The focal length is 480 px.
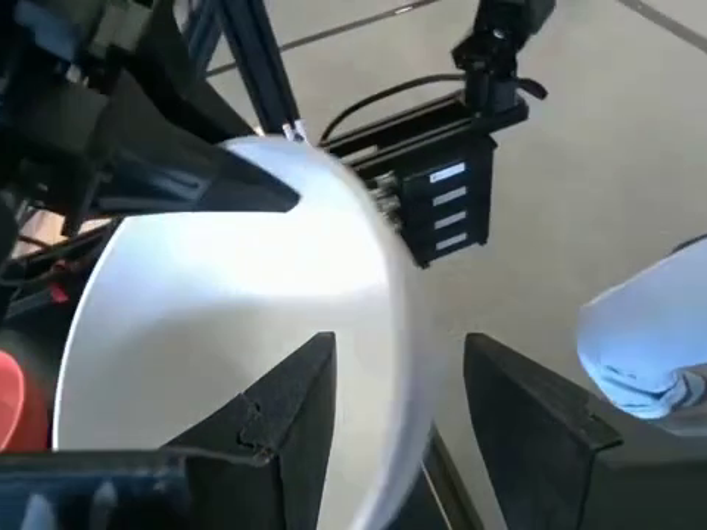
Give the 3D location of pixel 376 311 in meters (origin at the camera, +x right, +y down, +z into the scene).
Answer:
(0.008, 0.016, 0.167)

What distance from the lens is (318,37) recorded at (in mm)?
2635

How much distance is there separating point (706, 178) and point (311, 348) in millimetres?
1927

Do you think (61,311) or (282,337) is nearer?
(282,337)

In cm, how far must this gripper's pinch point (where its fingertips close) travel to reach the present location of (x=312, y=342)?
2.3

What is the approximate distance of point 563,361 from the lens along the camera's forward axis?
127.8 centimetres

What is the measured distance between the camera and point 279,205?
18.0 cm

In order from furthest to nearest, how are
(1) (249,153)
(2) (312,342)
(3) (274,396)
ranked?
1. (1) (249,153)
2. (2) (312,342)
3. (3) (274,396)

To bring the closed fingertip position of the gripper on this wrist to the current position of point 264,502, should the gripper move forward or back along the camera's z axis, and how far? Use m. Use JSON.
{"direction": "back", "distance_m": 0.056}

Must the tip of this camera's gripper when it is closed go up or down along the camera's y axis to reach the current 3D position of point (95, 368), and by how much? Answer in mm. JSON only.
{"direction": "down", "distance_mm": 24}

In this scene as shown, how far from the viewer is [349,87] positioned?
89.53 inches

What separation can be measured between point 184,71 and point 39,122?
5.2cm

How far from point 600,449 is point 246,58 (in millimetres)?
430

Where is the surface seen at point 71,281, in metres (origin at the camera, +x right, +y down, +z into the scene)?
(-0.309, 0.019, 0.521)

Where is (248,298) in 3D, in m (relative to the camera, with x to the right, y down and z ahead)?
(-0.046, 0.014, 0.208)

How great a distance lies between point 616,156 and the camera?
1.714 m

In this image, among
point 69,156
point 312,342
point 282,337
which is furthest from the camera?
point 282,337

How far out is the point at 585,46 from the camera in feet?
7.170

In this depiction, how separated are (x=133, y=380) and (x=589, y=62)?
7.926ft

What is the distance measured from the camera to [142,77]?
0.157 metres

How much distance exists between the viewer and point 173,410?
205 mm

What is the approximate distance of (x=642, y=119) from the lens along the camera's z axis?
5.943 feet

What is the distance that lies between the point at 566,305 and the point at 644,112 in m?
0.986

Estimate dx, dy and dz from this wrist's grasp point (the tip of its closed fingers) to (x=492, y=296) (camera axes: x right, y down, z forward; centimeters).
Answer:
(41.1, 7.6, 133.2)

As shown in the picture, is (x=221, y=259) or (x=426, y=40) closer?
(x=221, y=259)

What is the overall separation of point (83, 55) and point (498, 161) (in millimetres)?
1810

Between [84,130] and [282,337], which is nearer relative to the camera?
[84,130]
